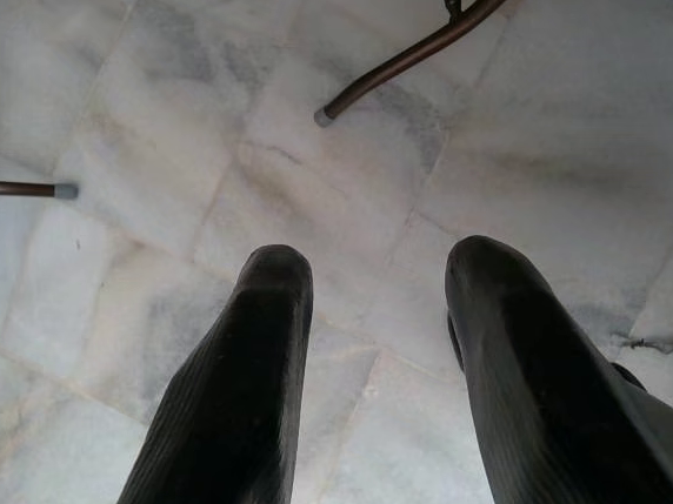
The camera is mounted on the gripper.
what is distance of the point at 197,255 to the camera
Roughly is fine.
The point at 197,255 sits about 72 centimeters away.
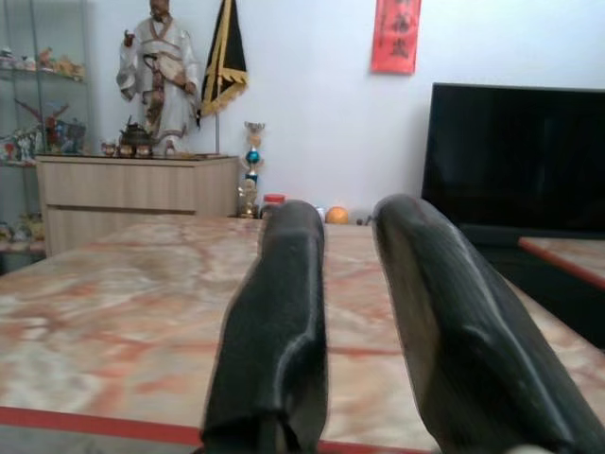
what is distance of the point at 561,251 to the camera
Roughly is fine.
The point at 561,251 sits about 111 centimeters away.
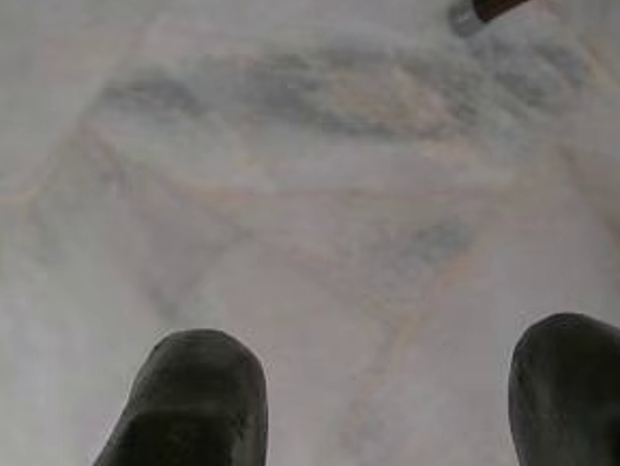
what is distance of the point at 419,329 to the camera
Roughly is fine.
The point at 419,329 sits about 67 centimeters away.
